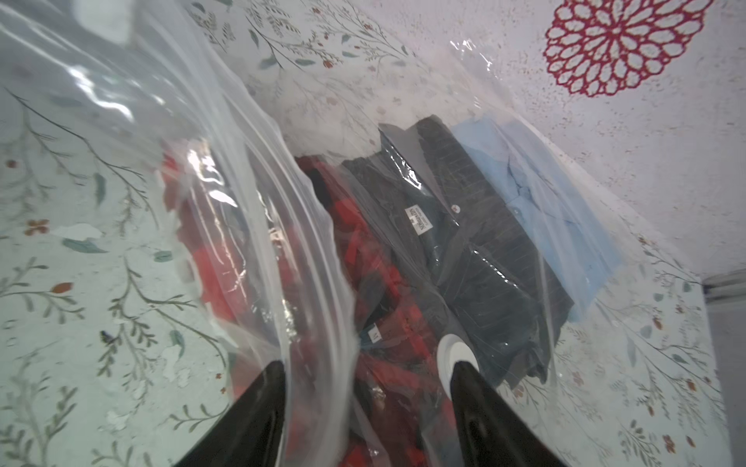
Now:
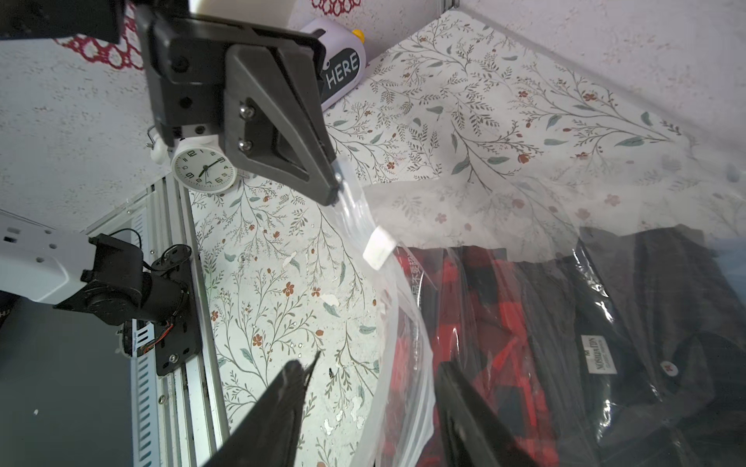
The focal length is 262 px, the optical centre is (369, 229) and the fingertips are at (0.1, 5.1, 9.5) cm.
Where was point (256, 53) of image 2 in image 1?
out of view
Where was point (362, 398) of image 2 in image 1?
[181, 345]
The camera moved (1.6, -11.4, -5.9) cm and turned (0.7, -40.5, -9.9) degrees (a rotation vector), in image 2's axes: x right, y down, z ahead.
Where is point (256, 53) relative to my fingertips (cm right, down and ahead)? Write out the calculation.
In image 1: out of view, so can't triangulate
Depth by eye ≈ 12.9 cm
Right of the camera ≈ -5.6 cm
Down from the camera ≈ -8.1 cm
From the fingertips = (right, down, depth) - fingertips = (-5.6, -8.1, 12.9) - (0.1, 5.1, 9.5) = (-5.7, -13.2, 3.4) cm
Between the fingers? no
